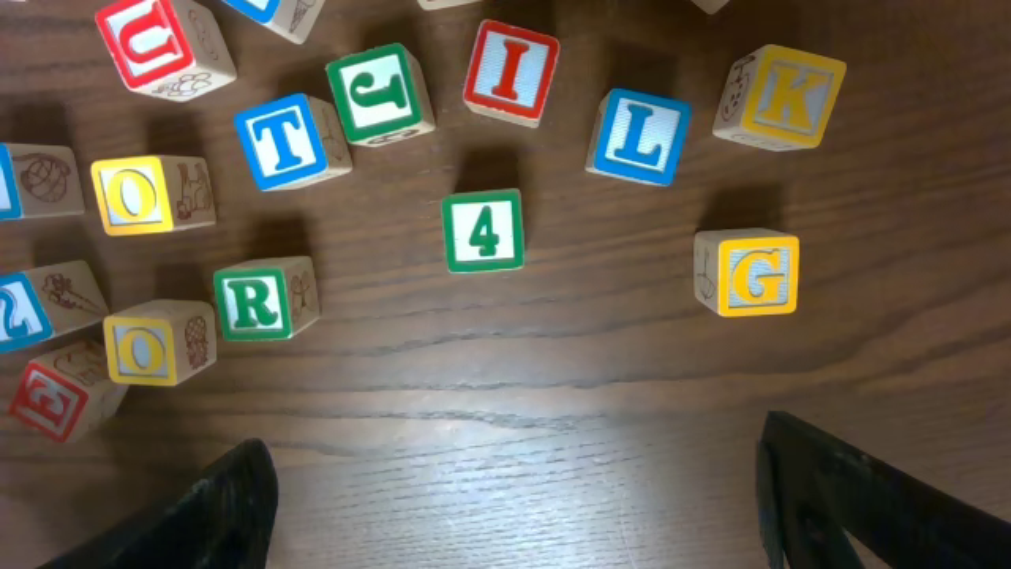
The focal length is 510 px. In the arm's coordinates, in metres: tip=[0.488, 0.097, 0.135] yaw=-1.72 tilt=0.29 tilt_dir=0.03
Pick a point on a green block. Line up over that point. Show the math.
Green block: pixel (482, 214)
Going straight down, the gripper lands at: (517, 314)
Offset right in the picture ≈ -0.013 m
Offset up in the picture ≈ 0.046 m
Picture right, in the arm's axes = (cos(yaw), sin(yaw)) = (cos(-1.72), sin(-1.72)) = (-0.149, -0.989)
Picture up, in the arm's axes = (-sin(yaw), cos(yaw)) = (0.989, -0.149)
Move = offset right × picture right + offset up × picture up = -0.013 × (-0.149, -0.989) + 0.046 × (0.989, -0.149) = (0.047, 0.006) m
Goal = tip + move = (0.488, 0.097) + (0.047, 0.006) = (0.535, 0.103) m
Length of the move = √(0.047² + 0.006²) = 0.047 m
Lined up before the move (within 0.02 m)? 0.047 ≥ 0.02, so no
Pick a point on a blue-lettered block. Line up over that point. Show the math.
Blue-lettered block: pixel (640, 131)
Going straight down, the gripper lands at: (517, 314)
Offset right in the picture ≈ 0.045 m
Offset up in the picture ≈ 0.076 m
Picture right, in the arm's axes = (cos(yaw), sin(yaw)) = (cos(-1.72), sin(-1.72)) = (-0.149, -0.989)
Picture up, in the arm's axes = (-sin(yaw), cos(yaw)) = (0.989, -0.149)
Move = offset right × picture right + offset up × picture up = 0.045 × (-0.149, -0.989) + 0.076 × (0.989, -0.149) = (0.068, -0.056) m
Goal = tip + move = (0.488, 0.097) + (0.068, -0.056) = (0.556, 0.041) m
Length of the move = √(0.068² + (-0.056)²) = 0.088 m
Lined up before the move (within 0.02 m)? 0.088 ≥ 0.02, so no
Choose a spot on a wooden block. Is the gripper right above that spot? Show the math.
Wooden block: pixel (746, 258)
Going straight down, the gripper lands at: (517, 314)
Offset right in the picture ≈ 0.088 m
Offset up in the picture ≈ 0.029 m
Picture right, in the arm's axes = (cos(yaw), sin(yaw)) = (cos(-1.72), sin(-1.72)) = (-0.149, -0.989)
Picture up, in the arm's axes = (-sin(yaw), cos(yaw)) = (0.989, -0.149)
Move = offset right × picture right + offset up × picture up = 0.088 × (-0.149, -0.989) + 0.029 × (0.989, -0.149) = (0.016, -0.091) m
Goal = tip + move = (0.488, 0.097) + (0.016, -0.091) = (0.504, 0.006) m
Length of the move = √(0.016² + (-0.091)²) = 0.092 m
Lined up (within 0.02 m)? 0.092 ≥ 0.02, so no
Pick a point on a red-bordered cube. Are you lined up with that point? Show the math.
Red-bordered cube: pixel (514, 57)
Going straight down, the gripper lands at: (517, 314)
Offset right in the picture ≈ -0.001 m
Offset up in the picture ≈ 0.101 m
Picture right, in the arm's axes = (cos(yaw), sin(yaw)) = (cos(-1.72), sin(-1.72)) = (-0.149, -0.989)
Picture up, in the arm's axes = (-sin(yaw), cos(yaw)) = (0.989, -0.149)
Move = offset right × picture right + offset up × picture up = -0.001 × (-0.149, -0.989) + 0.101 × (0.989, -0.149) = (0.100, -0.014) m
Goal = tip + move = (0.488, 0.097) + (0.100, -0.014) = (0.588, 0.083) m
Length of the move = √(0.100² + (-0.014)²) = 0.101 m
Lined up (within 0.02 m)? 0.101 ≥ 0.02, so no
